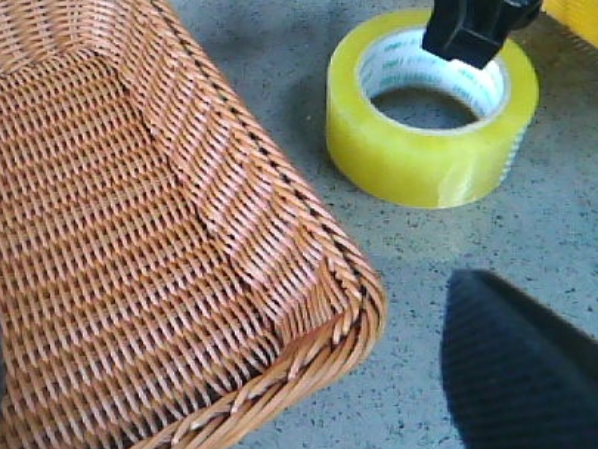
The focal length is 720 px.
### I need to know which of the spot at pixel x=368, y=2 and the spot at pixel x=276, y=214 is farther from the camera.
the spot at pixel x=368, y=2

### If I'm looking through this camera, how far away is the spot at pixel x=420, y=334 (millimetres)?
367 mm

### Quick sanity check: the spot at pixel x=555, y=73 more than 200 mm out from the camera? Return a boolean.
true

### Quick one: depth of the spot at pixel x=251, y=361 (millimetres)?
341 mm

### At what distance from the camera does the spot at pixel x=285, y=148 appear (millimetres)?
442 mm

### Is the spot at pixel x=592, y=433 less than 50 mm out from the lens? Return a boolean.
false

